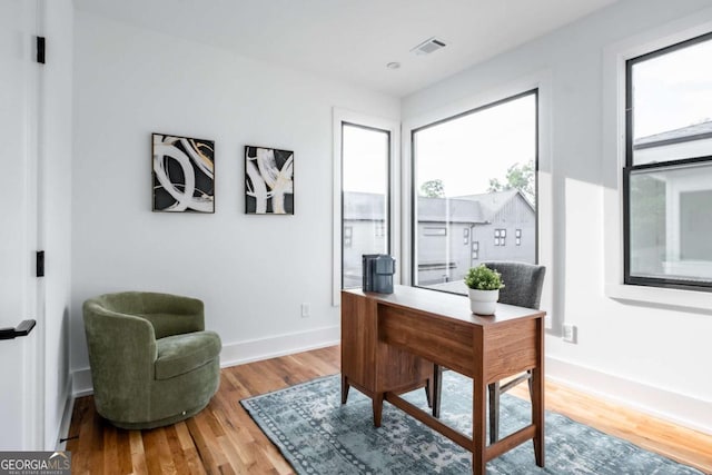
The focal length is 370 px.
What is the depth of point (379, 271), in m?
2.447
